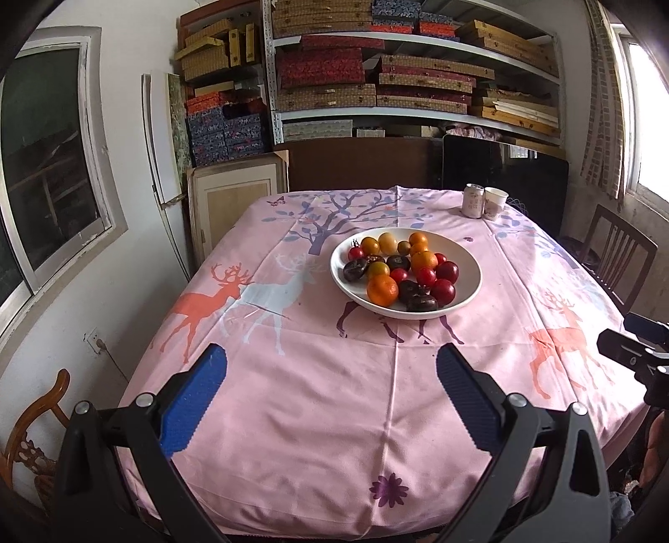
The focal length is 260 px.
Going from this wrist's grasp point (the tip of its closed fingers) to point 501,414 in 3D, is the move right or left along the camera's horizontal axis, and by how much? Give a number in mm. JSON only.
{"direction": "right", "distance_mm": 53}

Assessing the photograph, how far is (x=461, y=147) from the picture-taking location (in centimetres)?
113.0

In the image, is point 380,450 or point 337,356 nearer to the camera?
point 380,450

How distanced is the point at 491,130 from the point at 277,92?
51.94 inches

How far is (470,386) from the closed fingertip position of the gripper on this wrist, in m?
0.074

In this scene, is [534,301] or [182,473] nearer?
[182,473]

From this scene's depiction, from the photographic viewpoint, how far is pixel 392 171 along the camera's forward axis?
4.340 ft

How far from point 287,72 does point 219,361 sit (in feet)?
4.652

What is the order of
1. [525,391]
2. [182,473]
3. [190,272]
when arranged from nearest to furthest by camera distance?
[182,473] → [525,391] → [190,272]

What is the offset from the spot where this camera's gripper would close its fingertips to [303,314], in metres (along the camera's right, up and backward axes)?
(-0.040, -0.024, -0.243)

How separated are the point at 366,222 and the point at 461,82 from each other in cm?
117.5

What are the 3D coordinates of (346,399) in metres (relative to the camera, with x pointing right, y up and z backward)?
(0.017, -0.135, -0.255)

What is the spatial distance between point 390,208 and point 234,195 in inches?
40.43

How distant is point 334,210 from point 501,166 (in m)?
1.131

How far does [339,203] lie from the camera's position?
753mm

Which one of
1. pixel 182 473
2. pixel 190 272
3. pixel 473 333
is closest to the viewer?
pixel 182 473

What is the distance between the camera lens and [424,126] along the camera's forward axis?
1244 mm

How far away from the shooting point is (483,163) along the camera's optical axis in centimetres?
114.6

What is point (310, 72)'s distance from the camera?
1005 mm

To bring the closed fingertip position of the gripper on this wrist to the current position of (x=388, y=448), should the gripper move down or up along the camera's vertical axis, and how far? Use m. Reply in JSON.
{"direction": "down", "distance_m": 0.126}

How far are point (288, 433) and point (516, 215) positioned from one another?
0.818 m

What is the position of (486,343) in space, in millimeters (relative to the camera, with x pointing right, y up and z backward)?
(212, -94, -296)

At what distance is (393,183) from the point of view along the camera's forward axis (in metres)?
1.355

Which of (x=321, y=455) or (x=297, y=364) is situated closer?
(x=321, y=455)

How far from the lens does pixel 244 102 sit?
1346 mm

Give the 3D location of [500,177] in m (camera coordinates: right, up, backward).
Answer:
(0.968, 0.559, -1.161)

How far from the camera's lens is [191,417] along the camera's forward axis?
0.236 feet
